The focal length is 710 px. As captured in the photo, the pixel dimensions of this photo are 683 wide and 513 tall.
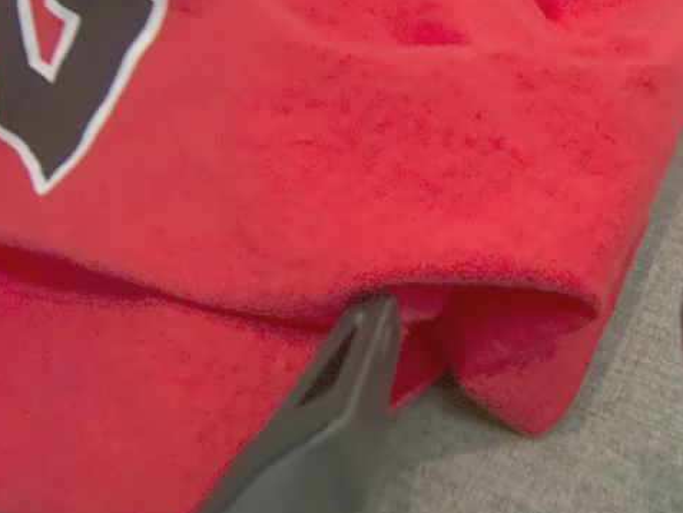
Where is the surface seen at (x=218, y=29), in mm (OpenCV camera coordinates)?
(-20, -39, 128)

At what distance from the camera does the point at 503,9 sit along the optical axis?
0.475ft

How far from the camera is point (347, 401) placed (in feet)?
0.293

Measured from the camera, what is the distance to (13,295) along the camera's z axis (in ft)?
0.511

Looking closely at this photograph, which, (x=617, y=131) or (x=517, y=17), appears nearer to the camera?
(x=617, y=131)

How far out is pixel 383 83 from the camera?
0.117 m

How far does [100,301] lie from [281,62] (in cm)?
5.6

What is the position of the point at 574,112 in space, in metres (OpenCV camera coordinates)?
(0.039, -0.025, 0.115)

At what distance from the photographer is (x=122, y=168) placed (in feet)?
0.439

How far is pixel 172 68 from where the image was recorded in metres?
0.132

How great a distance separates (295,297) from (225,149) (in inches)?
1.12

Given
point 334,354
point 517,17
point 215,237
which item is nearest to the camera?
point 334,354

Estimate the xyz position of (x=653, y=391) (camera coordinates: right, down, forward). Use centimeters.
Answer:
(6.0, 2.7, 12.9)

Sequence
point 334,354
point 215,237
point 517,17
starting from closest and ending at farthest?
point 334,354 → point 215,237 → point 517,17

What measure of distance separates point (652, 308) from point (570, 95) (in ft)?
0.177

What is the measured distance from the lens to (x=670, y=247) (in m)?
0.152

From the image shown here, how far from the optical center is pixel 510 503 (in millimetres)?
121

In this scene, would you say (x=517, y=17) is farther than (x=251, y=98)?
Yes

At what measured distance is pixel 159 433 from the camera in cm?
12.3

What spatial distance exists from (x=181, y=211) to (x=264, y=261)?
0.019 meters

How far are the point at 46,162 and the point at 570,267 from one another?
0.099m

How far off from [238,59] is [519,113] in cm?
4.8

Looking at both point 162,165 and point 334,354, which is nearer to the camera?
point 334,354
